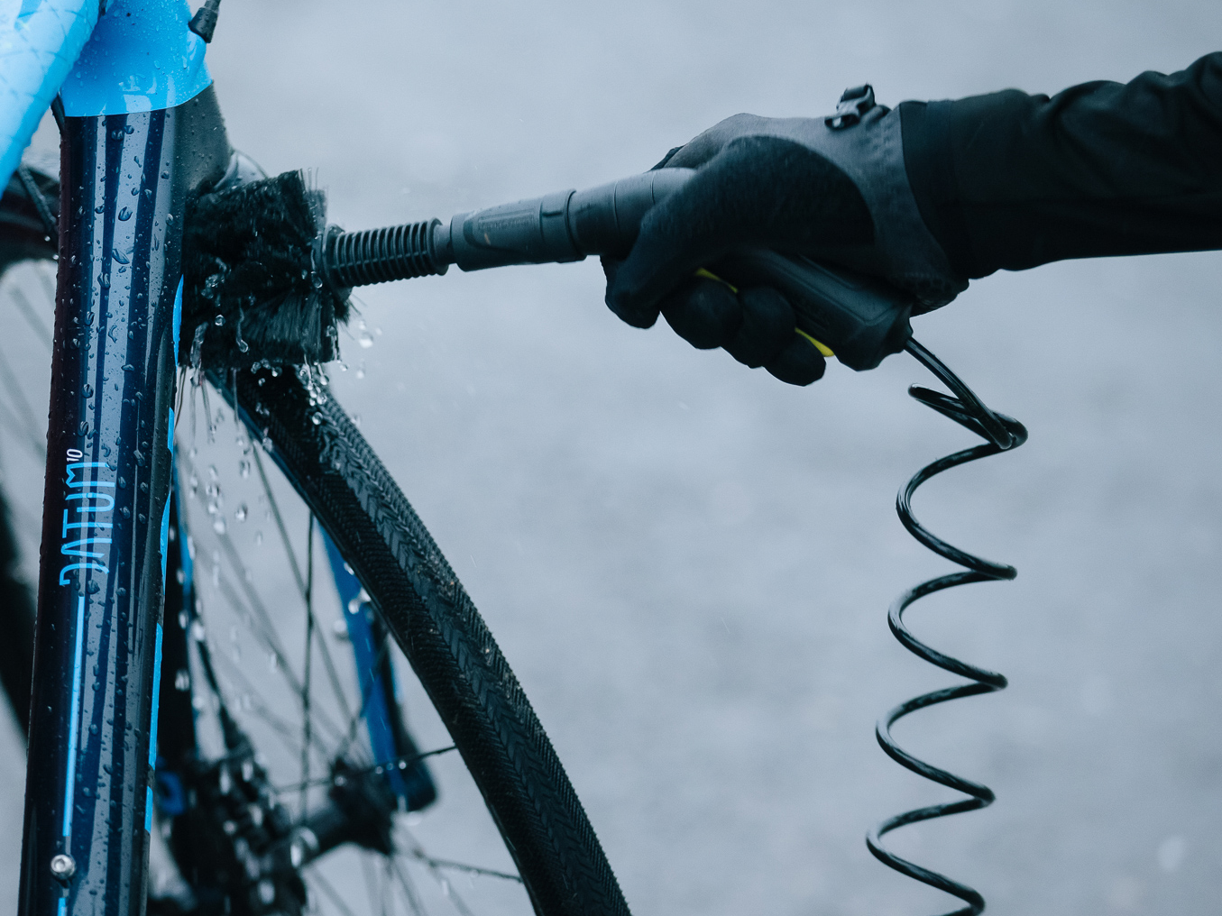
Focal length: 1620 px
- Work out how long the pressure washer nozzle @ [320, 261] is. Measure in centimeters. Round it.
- Looks like 33cm.
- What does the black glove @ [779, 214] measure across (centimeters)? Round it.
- Probably around 11cm.
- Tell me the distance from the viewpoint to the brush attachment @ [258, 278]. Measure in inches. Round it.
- It's about 29in away.
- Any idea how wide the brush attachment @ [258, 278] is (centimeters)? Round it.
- Something like 7cm.
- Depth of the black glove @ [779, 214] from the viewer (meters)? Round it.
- About 0.67m from the camera.
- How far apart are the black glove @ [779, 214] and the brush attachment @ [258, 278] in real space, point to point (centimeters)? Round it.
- It comes to 24cm.
